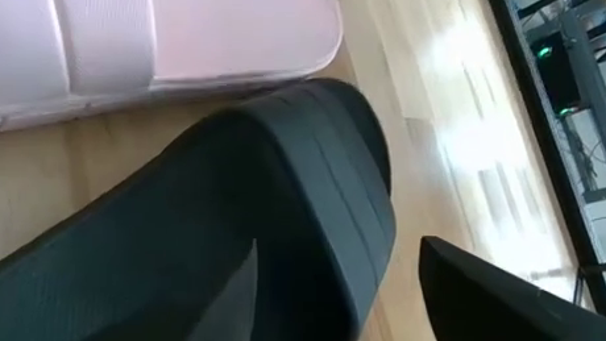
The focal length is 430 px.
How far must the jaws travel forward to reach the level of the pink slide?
1.5 cm

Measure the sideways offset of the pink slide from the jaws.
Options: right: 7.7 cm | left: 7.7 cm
left: 7.7 cm

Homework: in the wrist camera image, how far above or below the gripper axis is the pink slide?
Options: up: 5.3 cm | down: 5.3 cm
up: 5.3 cm

